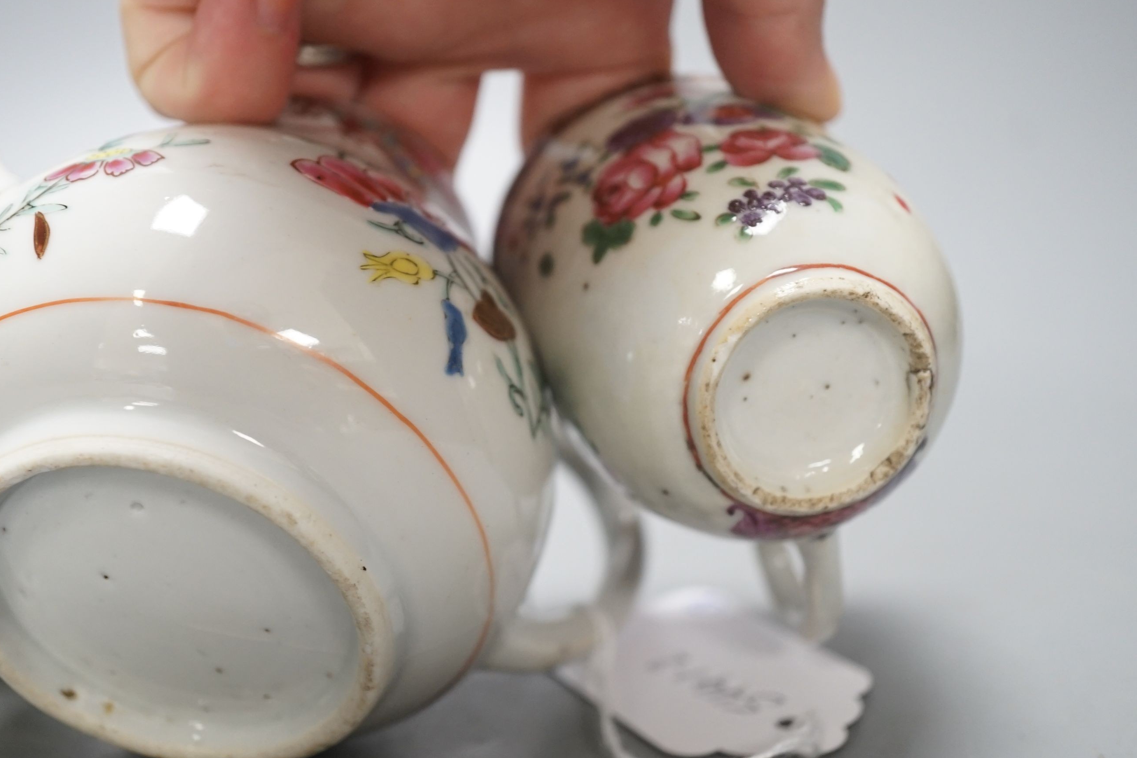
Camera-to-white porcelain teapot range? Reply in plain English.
The camera is 31.0 centimeters from the white porcelain teapot.
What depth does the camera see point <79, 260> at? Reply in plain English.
It's roughly 31.9 centimeters from the lens.
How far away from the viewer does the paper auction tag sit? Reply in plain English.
I'd estimate 40.7 centimeters.
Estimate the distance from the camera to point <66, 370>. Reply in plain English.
Approximately 31.3 centimeters.
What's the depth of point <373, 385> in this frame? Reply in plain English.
It's 31.6 centimeters away.
